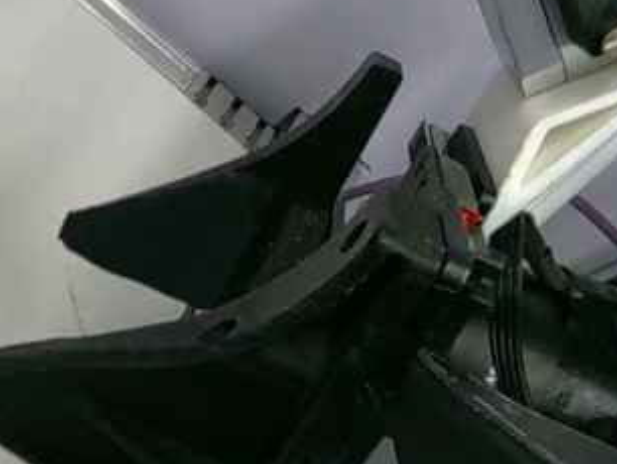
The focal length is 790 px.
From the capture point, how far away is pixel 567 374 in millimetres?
191

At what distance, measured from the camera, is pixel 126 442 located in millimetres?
170

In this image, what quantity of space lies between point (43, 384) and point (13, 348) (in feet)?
0.052

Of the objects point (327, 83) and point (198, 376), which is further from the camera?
point (327, 83)

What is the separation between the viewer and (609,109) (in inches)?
6.77

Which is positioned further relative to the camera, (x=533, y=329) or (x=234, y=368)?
(x=533, y=329)

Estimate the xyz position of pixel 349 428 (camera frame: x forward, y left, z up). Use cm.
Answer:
(15.1, -0.8, -3.7)

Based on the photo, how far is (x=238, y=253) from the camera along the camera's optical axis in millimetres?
262

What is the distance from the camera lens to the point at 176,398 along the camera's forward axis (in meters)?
0.165

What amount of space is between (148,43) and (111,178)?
171 mm

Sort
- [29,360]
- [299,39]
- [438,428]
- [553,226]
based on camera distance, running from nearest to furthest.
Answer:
[438,428]
[29,360]
[299,39]
[553,226]

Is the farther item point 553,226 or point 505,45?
point 553,226

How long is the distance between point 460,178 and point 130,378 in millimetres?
82

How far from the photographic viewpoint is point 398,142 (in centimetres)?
72.7

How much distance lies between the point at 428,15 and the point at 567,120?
0.500m

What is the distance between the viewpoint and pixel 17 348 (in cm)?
17.8

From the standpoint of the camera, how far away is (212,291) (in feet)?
0.880

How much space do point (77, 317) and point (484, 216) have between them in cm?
35.8

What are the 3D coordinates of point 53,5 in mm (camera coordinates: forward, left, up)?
(602, 199, 178)

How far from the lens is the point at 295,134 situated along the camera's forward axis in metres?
0.253

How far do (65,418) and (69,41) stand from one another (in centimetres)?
47.9

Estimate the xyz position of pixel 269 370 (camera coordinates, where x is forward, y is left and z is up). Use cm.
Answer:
(15.4, 0.8, -2.7)

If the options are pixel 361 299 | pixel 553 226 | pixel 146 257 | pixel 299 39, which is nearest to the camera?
pixel 361 299
